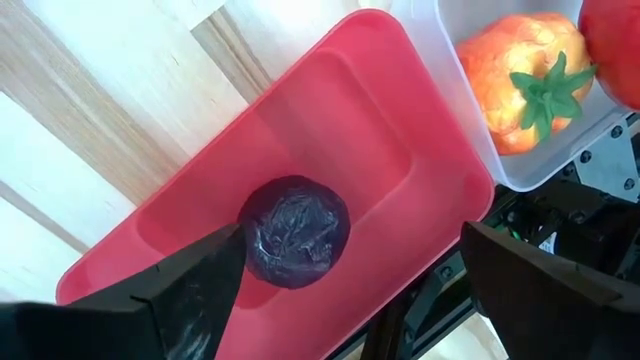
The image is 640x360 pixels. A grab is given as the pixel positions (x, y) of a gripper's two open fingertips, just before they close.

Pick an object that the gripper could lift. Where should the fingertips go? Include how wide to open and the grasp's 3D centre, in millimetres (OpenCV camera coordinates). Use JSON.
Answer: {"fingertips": [[68, 228], [142, 276]], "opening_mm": 42, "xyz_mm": [-109, 36, 162]}

